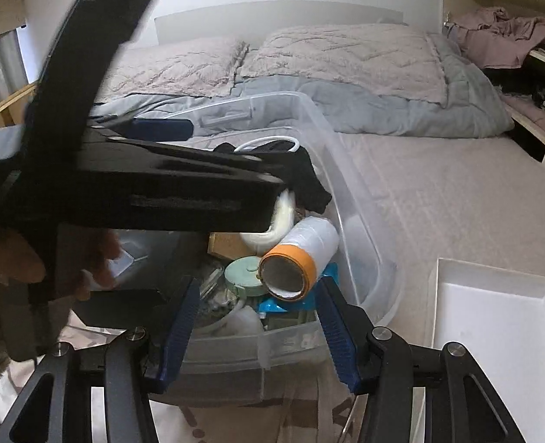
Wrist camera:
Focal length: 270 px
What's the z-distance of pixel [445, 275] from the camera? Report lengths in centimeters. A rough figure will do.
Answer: 35
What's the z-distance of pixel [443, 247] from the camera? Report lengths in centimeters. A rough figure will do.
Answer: 40
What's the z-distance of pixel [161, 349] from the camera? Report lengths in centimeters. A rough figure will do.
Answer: 7
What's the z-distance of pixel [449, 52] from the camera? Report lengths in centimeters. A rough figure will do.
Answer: 69
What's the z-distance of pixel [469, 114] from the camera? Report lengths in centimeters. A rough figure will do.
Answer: 63
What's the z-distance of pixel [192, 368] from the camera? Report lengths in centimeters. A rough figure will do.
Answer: 13
